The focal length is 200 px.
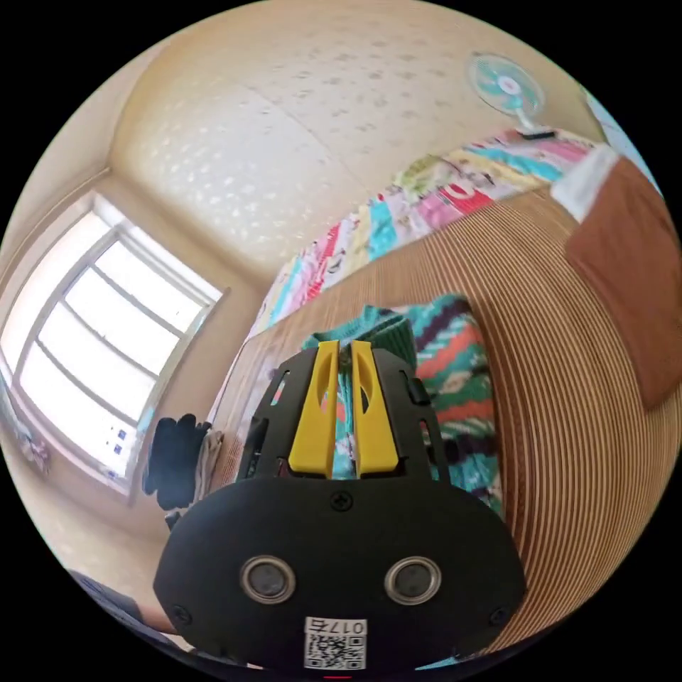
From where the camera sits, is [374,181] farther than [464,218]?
Yes

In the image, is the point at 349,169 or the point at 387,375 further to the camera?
the point at 349,169

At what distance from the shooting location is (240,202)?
1.076m

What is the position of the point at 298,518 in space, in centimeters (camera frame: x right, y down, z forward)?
(-1.1, 4.4, 4.0)

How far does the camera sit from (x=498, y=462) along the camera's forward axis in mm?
163

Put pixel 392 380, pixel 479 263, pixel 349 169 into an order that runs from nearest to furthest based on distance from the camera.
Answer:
pixel 392 380
pixel 479 263
pixel 349 169

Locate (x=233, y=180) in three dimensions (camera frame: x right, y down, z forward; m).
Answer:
(-0.698, -1.101, 0.930)

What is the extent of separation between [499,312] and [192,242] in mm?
2077

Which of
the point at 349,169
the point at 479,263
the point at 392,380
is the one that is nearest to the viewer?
the point at 392,380

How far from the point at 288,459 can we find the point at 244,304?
1.873 m

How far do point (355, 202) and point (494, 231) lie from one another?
39.77 inches

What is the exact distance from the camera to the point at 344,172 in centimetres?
89.9

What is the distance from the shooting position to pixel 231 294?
63.15 inches

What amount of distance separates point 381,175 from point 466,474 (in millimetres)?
1333

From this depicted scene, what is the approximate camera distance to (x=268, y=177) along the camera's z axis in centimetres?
93.9

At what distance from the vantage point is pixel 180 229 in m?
1.220

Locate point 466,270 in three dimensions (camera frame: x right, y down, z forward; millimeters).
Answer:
(249, -154, 334)

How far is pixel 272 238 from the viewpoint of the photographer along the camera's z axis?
1.337 meters

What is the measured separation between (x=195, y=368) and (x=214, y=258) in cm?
97.6

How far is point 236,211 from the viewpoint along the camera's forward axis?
113.7cm

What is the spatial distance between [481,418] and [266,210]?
1.546 metres

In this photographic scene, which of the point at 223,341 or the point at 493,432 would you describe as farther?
the point at 223,341

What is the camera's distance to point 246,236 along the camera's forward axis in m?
1.324
